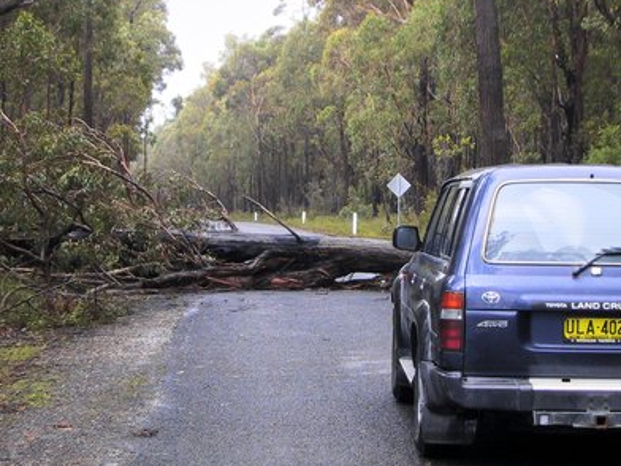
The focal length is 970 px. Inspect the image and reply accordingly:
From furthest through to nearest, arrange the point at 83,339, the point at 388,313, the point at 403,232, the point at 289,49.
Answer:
1. the point at 289,49
2. the point at 388,313
3. the point at 83,339
4. the point at 403,232

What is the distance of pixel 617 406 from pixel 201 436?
9.54 feet

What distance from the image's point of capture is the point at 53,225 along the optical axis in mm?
14376

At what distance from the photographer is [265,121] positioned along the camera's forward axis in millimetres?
75532

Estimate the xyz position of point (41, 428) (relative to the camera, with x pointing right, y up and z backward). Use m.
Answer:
(-1.93, -1.41, -7.15)

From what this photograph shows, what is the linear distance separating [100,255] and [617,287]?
1010cm

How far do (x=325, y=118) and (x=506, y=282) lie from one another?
50852 mm

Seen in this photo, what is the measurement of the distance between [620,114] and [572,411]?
1097 inches

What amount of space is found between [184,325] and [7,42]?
19.9 metres

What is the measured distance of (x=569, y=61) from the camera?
29.3 meters

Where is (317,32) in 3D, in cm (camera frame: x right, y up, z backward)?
(40, 1124, -5429)

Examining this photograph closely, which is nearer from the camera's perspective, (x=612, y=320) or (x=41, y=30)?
(x=612, y=320)

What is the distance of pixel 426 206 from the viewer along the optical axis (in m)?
29.4

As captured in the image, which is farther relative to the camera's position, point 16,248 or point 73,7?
point 73,7

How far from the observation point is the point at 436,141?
36.4m

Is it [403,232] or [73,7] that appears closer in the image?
[403,232]

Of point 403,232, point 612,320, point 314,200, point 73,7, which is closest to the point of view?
point 612,320

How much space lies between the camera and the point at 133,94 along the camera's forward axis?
51.0 meters

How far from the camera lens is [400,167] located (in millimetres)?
49208

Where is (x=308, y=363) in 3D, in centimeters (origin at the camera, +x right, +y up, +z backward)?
(-2, -131, -985)

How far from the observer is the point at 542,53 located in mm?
29781

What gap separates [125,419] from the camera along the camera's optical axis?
741 cm

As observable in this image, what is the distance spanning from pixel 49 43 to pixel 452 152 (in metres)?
15.1
